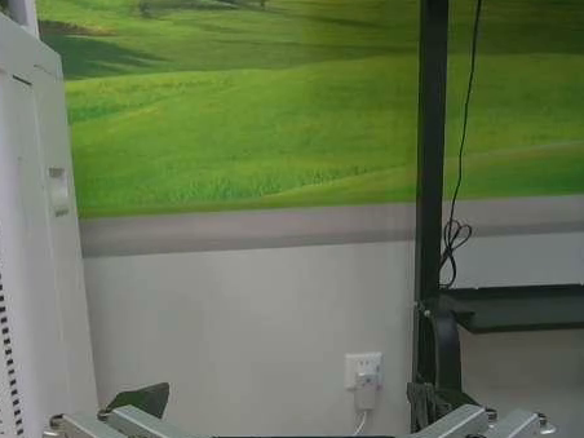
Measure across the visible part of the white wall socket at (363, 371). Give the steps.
Actual size ≈ 8.3 cm
Opposite edges: (345, 371), (381, 371)
Size in the image = 381 − 345 = 36 px
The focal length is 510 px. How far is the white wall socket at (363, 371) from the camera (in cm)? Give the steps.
Distance from the camera = focal length × actual size / size in the image = 510 × 8.3 / 36 = 117.6 cm
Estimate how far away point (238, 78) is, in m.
1.035
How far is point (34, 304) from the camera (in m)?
0.664
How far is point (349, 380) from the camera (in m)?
1.176
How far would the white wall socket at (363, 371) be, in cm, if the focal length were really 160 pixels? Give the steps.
Distance from the camera = focal length × actual size / size in the image = 160 × 8.3 / 36 = 36.9 cm
